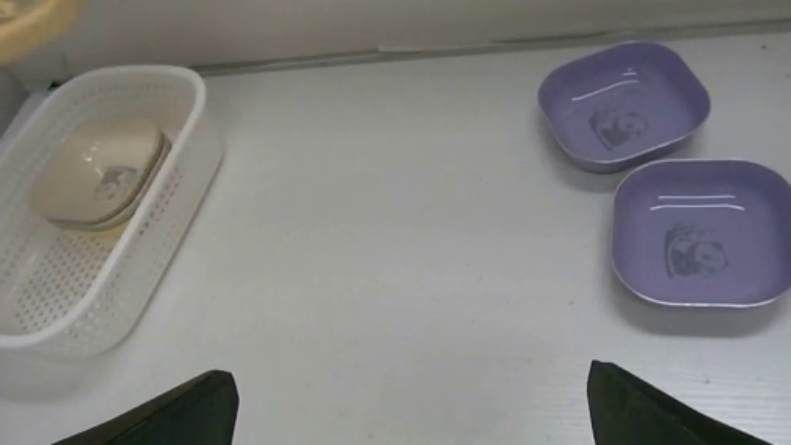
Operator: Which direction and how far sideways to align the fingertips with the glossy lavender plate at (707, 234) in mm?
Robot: Just about 241 mm to the right.
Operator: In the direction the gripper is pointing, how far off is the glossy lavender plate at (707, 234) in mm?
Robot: Roughly 296 mm.
